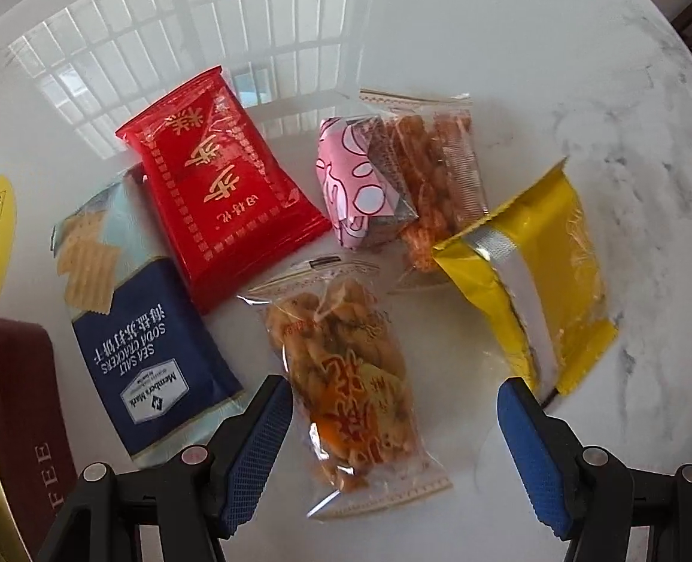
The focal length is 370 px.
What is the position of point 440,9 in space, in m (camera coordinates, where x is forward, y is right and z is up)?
(0.189, 0.056, 0.180)

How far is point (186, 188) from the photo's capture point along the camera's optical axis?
139 millimetres

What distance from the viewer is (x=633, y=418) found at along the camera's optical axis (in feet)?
0.474

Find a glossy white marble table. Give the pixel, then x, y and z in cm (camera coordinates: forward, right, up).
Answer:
(512, 29), at (19.1, 10.8, 17.5)

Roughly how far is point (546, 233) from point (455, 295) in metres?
0.047

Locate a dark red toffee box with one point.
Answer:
[27,406]

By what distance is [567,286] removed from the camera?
12.9 centimetres

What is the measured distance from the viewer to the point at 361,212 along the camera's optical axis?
0.123 m

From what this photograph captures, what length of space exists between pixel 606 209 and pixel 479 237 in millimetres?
114

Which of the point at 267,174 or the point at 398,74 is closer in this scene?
the point at 267,174

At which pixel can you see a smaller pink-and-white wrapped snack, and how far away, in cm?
[350, 179], 12.6 cm

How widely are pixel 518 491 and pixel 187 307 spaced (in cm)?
16.2

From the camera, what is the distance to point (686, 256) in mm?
167

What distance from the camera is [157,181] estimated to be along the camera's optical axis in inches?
5.42

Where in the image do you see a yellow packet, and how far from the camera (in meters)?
(548, 281), 0.124 meters

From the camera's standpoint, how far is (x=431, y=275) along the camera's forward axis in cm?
15.2

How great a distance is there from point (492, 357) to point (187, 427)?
0.127 meters

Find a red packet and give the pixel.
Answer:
(224, 185)

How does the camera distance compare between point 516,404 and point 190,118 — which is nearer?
point 516,404

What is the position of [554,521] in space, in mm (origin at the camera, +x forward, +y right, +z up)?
(58, 43, -53)

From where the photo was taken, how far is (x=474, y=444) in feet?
0.458

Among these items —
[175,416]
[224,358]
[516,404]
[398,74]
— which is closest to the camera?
[516,404]
